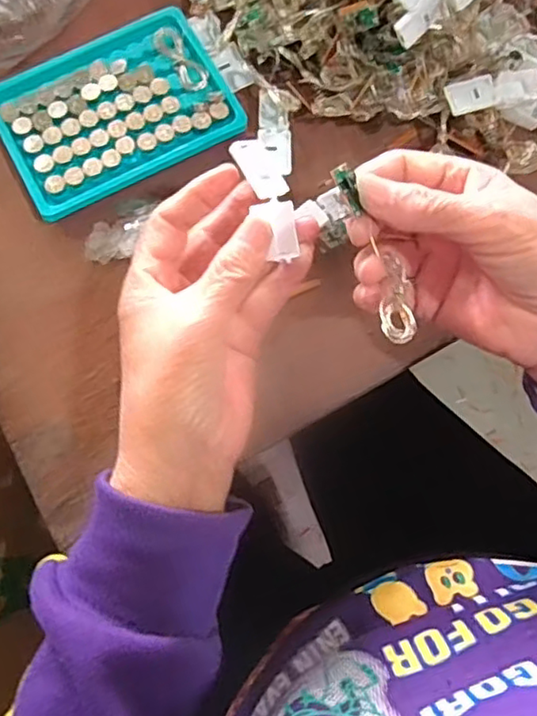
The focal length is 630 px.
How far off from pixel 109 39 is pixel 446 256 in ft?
0.825

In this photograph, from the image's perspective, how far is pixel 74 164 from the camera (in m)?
0.355

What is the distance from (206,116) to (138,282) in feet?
0.452

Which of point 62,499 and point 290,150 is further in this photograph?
point 290,150

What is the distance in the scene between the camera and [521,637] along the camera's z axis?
27.5 cm

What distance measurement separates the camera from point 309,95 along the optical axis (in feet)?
1.229

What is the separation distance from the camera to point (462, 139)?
37.0cm

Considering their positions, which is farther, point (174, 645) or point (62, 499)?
point (62, 499)

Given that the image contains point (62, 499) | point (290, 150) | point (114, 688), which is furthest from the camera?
point (290, 150)

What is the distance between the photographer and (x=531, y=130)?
15.02 inches

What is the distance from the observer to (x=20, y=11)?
38.3cm

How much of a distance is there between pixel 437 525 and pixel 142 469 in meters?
0.404

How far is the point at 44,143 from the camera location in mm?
357

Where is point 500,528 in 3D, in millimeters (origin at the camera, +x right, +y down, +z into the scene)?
(207, 152, 568)

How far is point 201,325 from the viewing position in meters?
0.260

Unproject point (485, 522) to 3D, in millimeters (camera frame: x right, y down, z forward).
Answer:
(196, 148, 574)

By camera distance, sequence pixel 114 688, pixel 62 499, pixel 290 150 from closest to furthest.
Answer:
pixel 114 688 < pixel 62 499 < pixel 290 150

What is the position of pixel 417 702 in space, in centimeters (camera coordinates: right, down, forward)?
(6.2, 14.2, 26.6)

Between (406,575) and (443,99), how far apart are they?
274mm

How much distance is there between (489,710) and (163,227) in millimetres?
235

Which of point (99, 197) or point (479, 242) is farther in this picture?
point (99, 197)

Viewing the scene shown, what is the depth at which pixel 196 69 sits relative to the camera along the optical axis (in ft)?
1.226

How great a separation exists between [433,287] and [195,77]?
19.7cm
